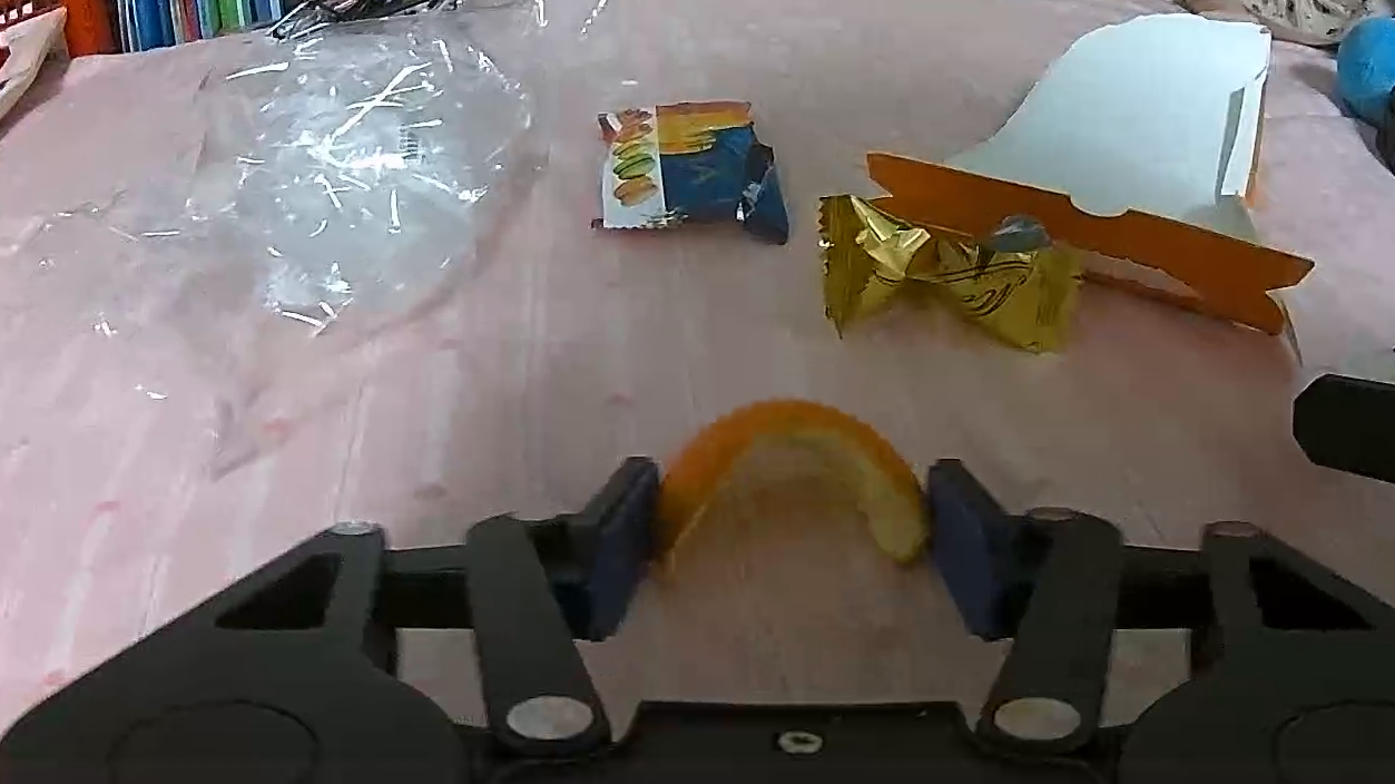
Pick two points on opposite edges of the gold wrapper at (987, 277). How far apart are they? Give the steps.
Actual size: about 6.5 cm
Endpoints: (824, 261), (1076, 287)
Size in the image = sqrt((1076 - 824)^2 + (287 - 261)^2) = 253 px
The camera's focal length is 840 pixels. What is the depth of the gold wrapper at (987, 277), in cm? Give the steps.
Depth = focal length * actual size / size in the image = 840 * 6.5 / 253 = 21.6 cm
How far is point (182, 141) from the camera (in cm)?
31.1
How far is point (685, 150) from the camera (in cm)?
26.8
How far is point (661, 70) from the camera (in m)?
0.38
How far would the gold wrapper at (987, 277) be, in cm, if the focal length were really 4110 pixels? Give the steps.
Depth = focal length * actual size / size in the image = 4110 * 6.5 / 253 = 105.6 cm
